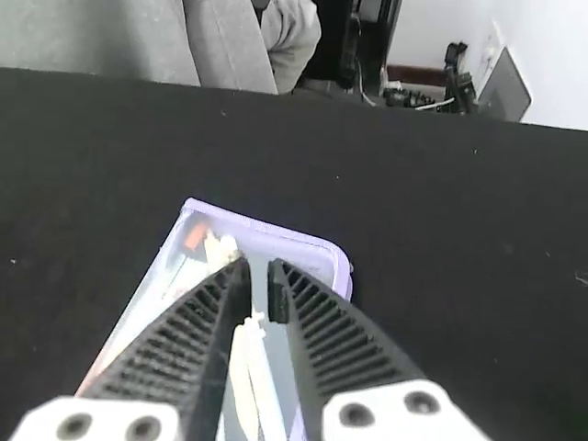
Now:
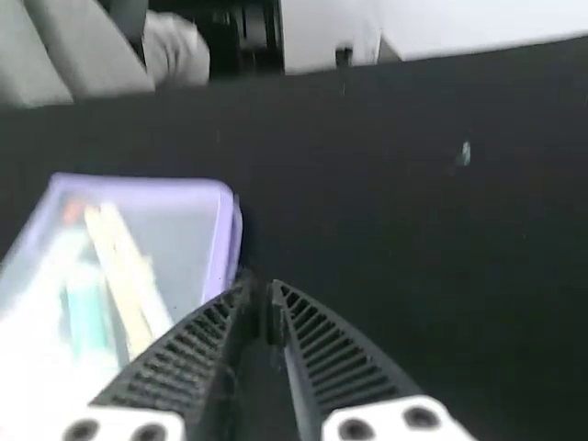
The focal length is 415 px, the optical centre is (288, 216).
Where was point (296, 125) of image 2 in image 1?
[421, 224]
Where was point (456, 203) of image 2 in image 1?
[570, 372]
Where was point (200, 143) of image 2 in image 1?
[324, 214]
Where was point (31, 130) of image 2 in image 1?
[173, 150]
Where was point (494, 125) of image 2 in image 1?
out of view
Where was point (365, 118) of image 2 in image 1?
[493, 239]
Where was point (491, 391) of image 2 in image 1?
out of view
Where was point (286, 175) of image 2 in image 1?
[402, 278]
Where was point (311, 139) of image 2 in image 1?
[434, 245]
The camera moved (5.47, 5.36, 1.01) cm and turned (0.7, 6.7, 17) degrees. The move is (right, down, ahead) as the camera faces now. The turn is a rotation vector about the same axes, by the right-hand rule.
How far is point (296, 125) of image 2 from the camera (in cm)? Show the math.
Match in image 1: (421, 224)
Lens distortion: small
Without the rotation = (421, 224) rotated by (-0.7, -6.7, -17) degrees = (367, 198)
Shift in y = 198 - 125 = 73 px
Pixels from centre = 198 - 216 = -18 px
Depth = (focal length * move down - pixels from centre * move ahead) / shift = (415 * 5.36 - (-18) * 1.01) / 73 = (2224.4 - (-18.18)) / 73 = 2242.58 / 73 = 30.7 cm
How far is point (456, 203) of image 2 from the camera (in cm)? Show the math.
Match in image 1: (570, 372)
Lens distortion: small
Without the rotation = (570, 372) rotated by (-0.7, -6.7, -17) degrees = (536, 290)
Shift in y = 290 - 203 = 87 px
Pixels from centre = 290 - 216 = 74 px
Depth = (focal length * move down - pixels from centre * move ahead) / shift = (415 * 5.36 - 74 * 1.01) / 87 = (2224.4 - 74.74) / 87 = 2149.66 / 87 = 24.7 cm
